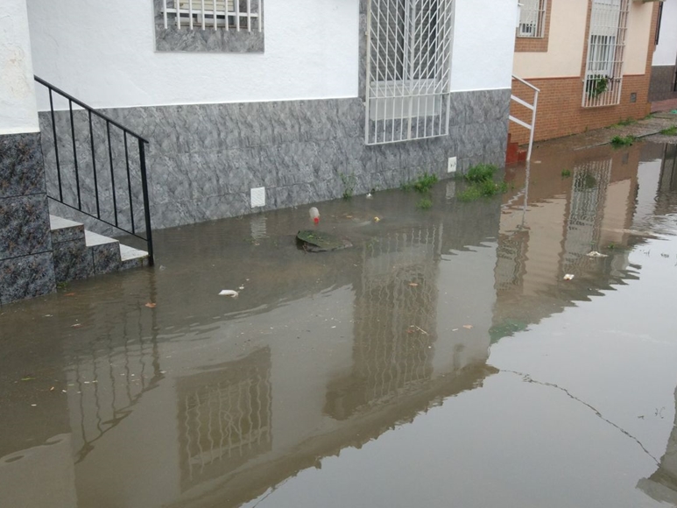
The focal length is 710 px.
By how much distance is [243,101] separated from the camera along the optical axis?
26.0 feet

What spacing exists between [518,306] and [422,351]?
1247mm

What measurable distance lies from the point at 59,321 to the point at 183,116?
9.93 ft

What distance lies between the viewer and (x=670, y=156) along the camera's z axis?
13652mm

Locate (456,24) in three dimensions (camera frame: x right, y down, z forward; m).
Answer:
(1.68, -3.27, 10.13)

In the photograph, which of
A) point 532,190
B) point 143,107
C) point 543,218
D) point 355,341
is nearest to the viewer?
point 355,341

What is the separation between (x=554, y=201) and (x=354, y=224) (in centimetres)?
314

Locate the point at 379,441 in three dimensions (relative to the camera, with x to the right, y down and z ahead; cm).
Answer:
(22, 99, 376)

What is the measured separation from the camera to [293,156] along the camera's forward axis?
28.3ft

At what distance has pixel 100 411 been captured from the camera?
3.96 meters

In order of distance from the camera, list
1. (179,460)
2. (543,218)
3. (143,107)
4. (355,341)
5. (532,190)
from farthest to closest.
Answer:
(532,190) > (543,218) > (143,107) > (355,341) > (179,460)

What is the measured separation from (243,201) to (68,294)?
293 cm

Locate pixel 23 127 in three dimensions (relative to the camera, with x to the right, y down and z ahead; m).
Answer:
(-2.25, -0.90, 5.13)

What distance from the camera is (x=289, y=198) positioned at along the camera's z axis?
8.69 m

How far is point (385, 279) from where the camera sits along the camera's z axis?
247 inches

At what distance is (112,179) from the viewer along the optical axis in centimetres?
644

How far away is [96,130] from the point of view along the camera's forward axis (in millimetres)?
6778

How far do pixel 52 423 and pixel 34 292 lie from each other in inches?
75.8

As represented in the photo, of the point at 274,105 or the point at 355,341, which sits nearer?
the point at 355,341

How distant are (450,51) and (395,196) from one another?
2.33 meters

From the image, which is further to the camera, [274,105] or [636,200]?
[636,200]

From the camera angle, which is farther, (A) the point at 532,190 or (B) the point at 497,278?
(A) the point at 532,190

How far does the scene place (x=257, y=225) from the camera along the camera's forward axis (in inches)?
310
